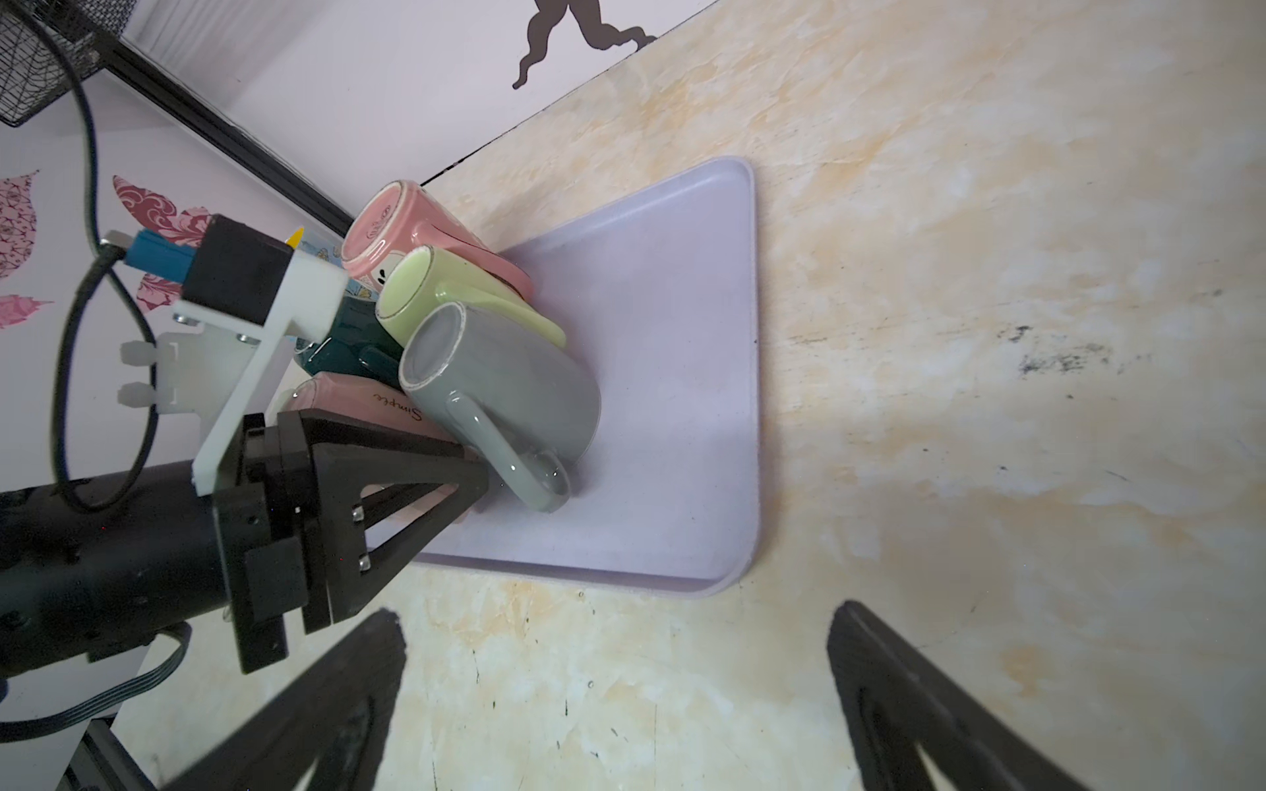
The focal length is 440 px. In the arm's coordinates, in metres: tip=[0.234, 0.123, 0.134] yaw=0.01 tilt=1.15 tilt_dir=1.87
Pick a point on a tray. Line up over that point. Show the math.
Tray: at (643, 273)
Where the gripper would land: (787, 670)
Offset right in the picture ≈ -0.052 m
Offset up in the picture ≈ 0.238 m
Picture right, in the arm's axes = (cos(yaw), sin(yaw)) = (cos(0.01), sin(0.01)) = (1.000, 0.010)
Picture up, in the arm's axes = (-sin(yaw), cos(yaw)) = (-0.010, 1.000)
Move = offset right × picture right + offset up × picture up = -0.052 × (1.000, 0.010) + 0.238 × (-0.010, 1.000) = (-0.054, 0.237) m
New position = tip + move = (0.234, 0.123) + (-0.054, 0.237) = (0.180, 0.360) m
Length of the move = √((-0.054)² + 0.237²) = 0.243 m
Lined up before moving (within 0.02 m)? 0.243 ≥ 0.02, so no
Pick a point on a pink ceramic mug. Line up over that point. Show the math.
Pink ceramic mug: at (402, 221)
Where the gripper would land: (787, 670)
Offset right in the picture ≈ -0.185 m
Offset up in the picture ≈ 0.259 m
Picture right, in the arm's axes = (cos(yaw), sin(yaw)) = (cos(0.01), sin(0.01)) = (1.000, 0.010)
Picture up, in the arm's axes = (-sin(yaw), cos(yaw)) = (-0.010, 1.000)
Move = offset right × picture right + offset up × picture up = -0.185 × (1.000, 0.010) + 0.259 × (-0.010, 1.000) = (-0.188, 0.257) m
New position = tip + move = (0.234, 0.123) + (-0.188, 0.257) = (0.046, 0.380) m
Length of the move = √((-0.188)² + 0.257²) = 0.318 m
Lined up before moving (within 0.02 m)? 0.318 ≥ 0.02, so no
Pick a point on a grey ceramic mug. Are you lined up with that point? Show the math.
Grey ceramic mug: at (490, 380)
Where the gripper would land: (787, 670)
Offset right in the picture ≈ -0.106 m
Offset up in the picture ≈ 0.122 m
Picture right, in the arm's axes = (cos(yaw), sin(yaw)) = (cos(0.01), sin(0.01)) = (1.000, 0.010)
Picture up, in the arm's axes = (-sin(yaw), cos(yaw)) = (-0.010, 1.000)
Move = offset right × picture right + offset up × picture up = -0.106 × (1.000, 0.010) + 0.122 × (-0.010, 1.000) = (-0.107, 0.121) m
New position = tip + move = (0.234, 0.123) + (-0.107, 0.121) = (0.127, 0.244) m
Length of the move = √((-0.107)² + 0.121²) = 0.162 m
Lined up (within 0.02 m)? 0.162 ≥ 0.02, so no
